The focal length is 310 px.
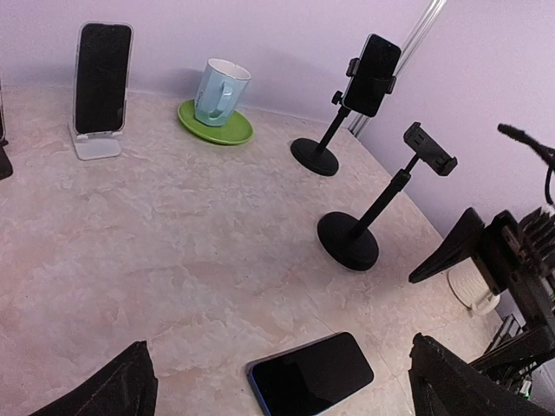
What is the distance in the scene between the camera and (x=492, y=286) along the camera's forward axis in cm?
22.9

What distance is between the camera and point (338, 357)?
312mm

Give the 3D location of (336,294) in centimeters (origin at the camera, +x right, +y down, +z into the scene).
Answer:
(7.8, 11.4, 39.3)

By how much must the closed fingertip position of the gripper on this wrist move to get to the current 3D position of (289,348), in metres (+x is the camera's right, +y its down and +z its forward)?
(0.010, 0.098, 0.209)

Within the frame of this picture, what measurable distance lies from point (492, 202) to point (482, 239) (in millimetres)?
547

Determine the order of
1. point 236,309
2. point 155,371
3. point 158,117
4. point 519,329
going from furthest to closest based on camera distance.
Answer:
point 519,329
point 158,117
point 236,309
point 155,371

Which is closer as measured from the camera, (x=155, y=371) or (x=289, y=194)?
(x=155, y=371)

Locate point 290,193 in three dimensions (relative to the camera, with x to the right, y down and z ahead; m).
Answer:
(0.019, -0.025, 0.513)

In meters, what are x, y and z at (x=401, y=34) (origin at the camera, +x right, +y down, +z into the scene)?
(0.355, -0.505, 0.740)

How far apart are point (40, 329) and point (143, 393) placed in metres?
0.200

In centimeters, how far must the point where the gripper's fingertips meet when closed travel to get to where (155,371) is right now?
19.2

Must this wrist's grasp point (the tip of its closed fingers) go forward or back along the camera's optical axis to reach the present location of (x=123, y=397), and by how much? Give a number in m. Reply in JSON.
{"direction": "back", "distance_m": 0.023}

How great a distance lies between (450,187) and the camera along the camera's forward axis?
0.735 m

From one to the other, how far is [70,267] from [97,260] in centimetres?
3.0

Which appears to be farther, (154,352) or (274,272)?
(274,272)

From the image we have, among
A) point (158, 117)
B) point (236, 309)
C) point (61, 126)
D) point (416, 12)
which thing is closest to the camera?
point (236, 309)

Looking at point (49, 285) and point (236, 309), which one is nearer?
point (49, 285)

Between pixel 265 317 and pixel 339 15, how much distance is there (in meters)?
0.676

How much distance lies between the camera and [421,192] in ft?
2.652

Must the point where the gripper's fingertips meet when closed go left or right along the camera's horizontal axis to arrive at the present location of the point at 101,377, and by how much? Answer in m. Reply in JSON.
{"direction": "left", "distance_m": 0.051}

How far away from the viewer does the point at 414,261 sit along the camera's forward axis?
54.3cm

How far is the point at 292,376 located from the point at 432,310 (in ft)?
1.015

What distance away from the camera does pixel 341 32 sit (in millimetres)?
666

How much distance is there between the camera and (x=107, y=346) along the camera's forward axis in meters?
0.220

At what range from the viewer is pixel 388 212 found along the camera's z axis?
635mm

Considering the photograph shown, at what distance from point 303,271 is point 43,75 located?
1.926 ft

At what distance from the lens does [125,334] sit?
23.6 centimetres
